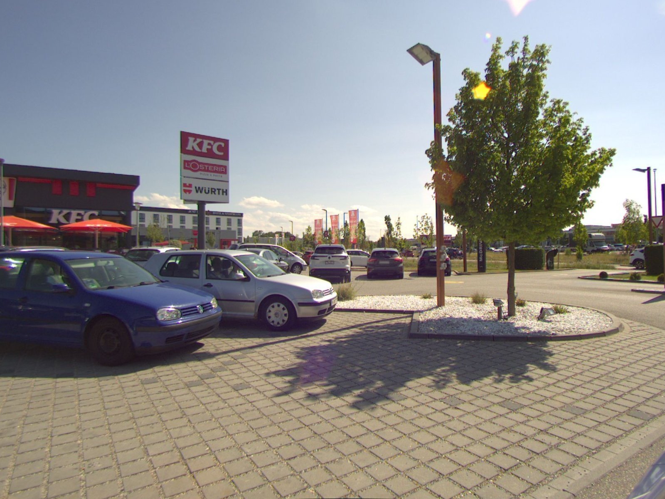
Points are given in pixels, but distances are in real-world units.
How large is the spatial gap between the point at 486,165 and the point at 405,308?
3.48 m

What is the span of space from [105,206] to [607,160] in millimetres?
32865

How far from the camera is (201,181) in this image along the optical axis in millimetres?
67428

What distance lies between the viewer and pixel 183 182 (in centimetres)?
6575

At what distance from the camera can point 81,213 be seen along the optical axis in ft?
101

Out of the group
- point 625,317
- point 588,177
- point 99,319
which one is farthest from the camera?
point 625,317

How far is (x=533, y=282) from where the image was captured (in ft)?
53.2

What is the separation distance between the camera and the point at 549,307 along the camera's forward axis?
28.9 feet

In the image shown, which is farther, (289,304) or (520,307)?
(520,307)

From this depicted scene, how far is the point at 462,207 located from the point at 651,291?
30.1 ft

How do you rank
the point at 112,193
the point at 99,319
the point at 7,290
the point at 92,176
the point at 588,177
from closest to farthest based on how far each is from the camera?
the point at 99,319 → the point at 7,290 → the point at 588,177 → the point at 92,176 → the point at 112,193

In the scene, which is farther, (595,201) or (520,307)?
(520,307)

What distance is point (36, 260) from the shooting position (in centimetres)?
613

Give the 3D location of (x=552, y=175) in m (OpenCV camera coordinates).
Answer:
(3.76, -1.22, 6.89)

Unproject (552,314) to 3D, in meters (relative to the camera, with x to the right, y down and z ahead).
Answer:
(4.23, 1.20, 7.76)

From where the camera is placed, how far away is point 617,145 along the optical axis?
270 inches

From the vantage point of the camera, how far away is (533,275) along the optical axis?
21.0m

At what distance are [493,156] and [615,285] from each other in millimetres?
11092

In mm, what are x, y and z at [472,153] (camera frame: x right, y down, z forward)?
(2577, -1704, 7475)

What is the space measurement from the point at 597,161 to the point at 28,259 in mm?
9414

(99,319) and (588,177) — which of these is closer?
(99,319)

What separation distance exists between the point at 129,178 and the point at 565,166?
31.2 metres

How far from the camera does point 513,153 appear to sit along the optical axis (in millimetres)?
7933
